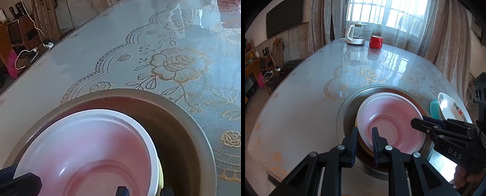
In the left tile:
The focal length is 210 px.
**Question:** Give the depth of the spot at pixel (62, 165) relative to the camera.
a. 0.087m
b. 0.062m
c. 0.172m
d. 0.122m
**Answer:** c. 0.172m

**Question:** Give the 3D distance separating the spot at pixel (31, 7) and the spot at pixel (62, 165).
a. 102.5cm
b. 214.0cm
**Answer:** b. 214.0cm

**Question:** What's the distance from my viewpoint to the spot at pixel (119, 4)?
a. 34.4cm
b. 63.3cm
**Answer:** b. 63.3cm

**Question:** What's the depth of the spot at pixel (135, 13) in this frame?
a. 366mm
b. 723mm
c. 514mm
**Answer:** c. 514mm

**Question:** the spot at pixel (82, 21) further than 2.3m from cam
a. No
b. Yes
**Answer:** a. No

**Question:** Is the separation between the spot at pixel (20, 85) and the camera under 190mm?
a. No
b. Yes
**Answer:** a. No

